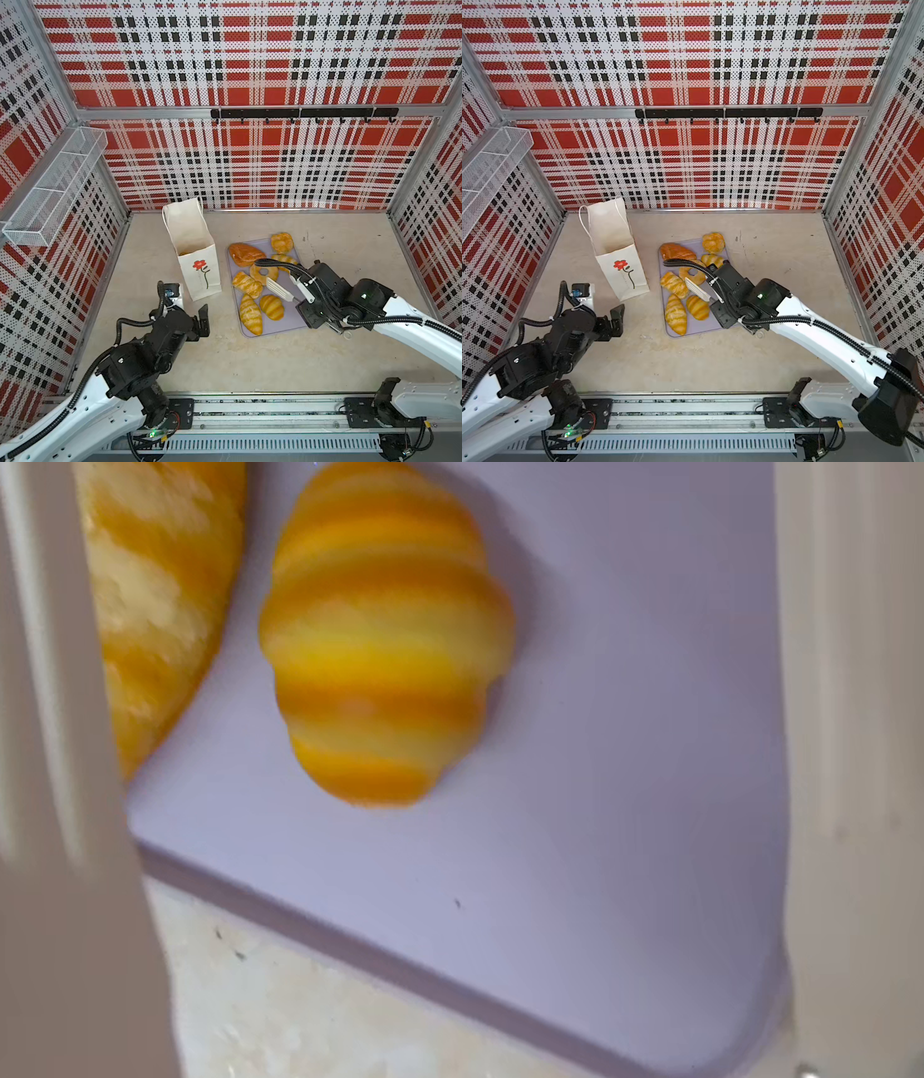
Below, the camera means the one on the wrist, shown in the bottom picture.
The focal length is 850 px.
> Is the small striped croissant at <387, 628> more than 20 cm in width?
Nope
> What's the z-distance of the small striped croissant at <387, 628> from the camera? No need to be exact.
Approx. 21 cm
